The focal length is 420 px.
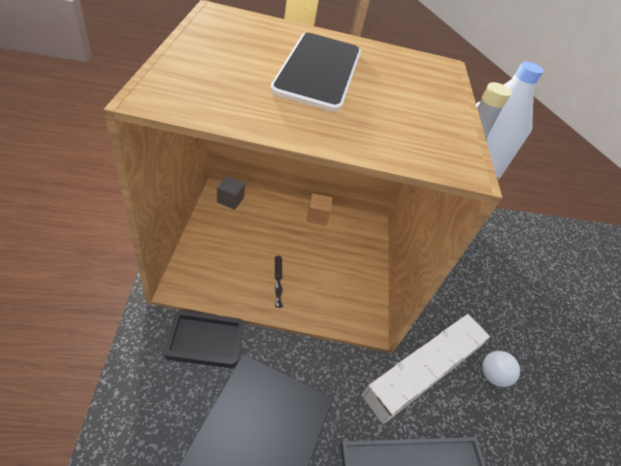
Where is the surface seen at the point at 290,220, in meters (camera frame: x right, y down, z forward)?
(-0.034, -0.021, 0.713)

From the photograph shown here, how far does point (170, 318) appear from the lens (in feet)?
1.848

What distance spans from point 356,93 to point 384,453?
41.5cm

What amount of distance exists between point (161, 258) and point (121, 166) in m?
0.205

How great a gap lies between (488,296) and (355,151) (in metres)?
0.442

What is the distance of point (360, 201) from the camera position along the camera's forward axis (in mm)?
742

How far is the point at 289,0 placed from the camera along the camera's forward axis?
1.497 metres

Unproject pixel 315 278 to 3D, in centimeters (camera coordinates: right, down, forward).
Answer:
(0.8, 7.0, 64.1)

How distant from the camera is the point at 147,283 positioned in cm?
53.6

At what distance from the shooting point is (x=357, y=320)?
0.603 m

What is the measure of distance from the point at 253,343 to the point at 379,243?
281 mm

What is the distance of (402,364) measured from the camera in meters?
0.539

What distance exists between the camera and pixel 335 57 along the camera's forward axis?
1.546 ft

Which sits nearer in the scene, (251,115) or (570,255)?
(251,115)

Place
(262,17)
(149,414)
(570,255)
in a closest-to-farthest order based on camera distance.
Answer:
1. (149,414)
2. (262,17)
3. (570,255)

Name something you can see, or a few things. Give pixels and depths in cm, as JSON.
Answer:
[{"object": "phone", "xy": [317, 72], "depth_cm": 44.1}, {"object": "ball", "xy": [501, 368], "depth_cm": 55.3}, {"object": "tray", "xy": [204, 339], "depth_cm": 54.9}, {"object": "cube", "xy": [230, 192], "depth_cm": 68.4}]

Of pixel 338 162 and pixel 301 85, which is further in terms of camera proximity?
pixel 301 85

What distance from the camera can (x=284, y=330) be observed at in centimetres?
57.9
